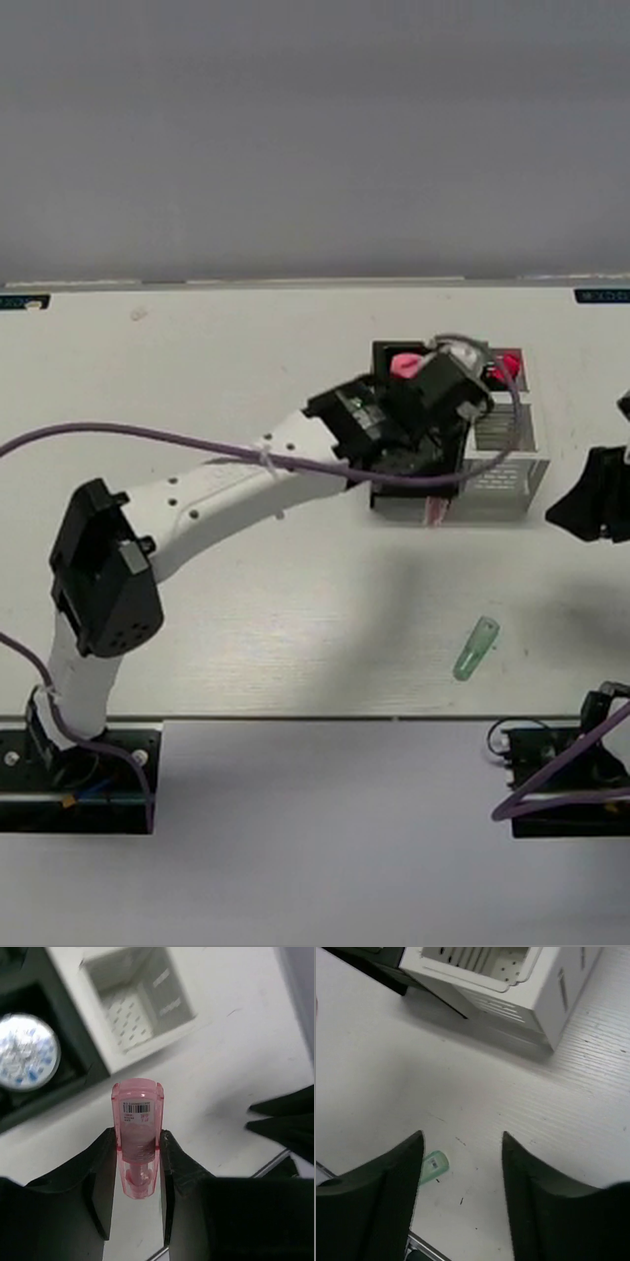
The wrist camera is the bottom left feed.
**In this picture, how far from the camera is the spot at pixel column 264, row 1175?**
about 45.3 centimeters

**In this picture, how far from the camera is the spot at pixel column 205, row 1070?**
about 39.0 centimeters

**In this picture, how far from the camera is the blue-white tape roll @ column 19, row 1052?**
about 21.0 centimeters

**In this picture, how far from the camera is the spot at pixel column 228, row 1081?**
about 40.8 centimeters

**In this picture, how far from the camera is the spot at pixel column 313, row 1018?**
about 46.9 centimeters

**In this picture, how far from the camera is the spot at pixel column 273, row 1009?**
about 42.6 centimeters

